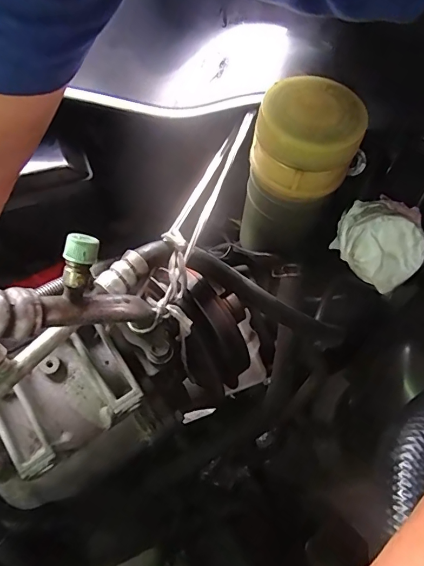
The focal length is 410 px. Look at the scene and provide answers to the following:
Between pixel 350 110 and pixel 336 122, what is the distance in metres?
0.014

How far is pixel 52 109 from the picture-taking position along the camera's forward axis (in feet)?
0.843

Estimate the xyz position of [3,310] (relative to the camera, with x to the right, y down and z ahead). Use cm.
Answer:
(-9.1, 1.2, 17.9)

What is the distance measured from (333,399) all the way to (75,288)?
16.68 inches

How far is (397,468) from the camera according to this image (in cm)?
23.9

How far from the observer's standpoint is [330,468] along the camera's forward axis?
46.3cm

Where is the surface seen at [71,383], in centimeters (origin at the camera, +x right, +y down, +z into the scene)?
(-9.7, 6.9, 28.2)

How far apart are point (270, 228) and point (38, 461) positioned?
25.8 cm

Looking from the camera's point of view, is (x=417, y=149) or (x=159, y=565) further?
(x=159, y=565)

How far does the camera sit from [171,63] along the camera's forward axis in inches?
15.12

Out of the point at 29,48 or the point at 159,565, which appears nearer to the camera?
the point at 29,48

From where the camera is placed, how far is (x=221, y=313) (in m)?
0.317

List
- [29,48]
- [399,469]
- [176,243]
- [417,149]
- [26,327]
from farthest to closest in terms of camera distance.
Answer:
[417,149] > [176,243] > [399,469] > [29,48] > [26,327]

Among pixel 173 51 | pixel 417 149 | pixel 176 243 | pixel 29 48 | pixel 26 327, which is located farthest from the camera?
pixel 173 51

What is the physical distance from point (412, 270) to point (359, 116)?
0.378 ft

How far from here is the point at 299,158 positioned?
0.961 feet

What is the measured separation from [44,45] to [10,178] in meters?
0.098

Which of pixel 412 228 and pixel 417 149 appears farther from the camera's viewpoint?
pixel 417 149

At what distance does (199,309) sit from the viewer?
0.308 meters

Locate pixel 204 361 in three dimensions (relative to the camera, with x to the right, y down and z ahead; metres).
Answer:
(-0.006, 0.059, 0.310)

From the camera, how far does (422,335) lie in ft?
1.149

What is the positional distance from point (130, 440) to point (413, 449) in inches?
7.31

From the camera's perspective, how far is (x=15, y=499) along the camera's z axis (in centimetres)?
27.0
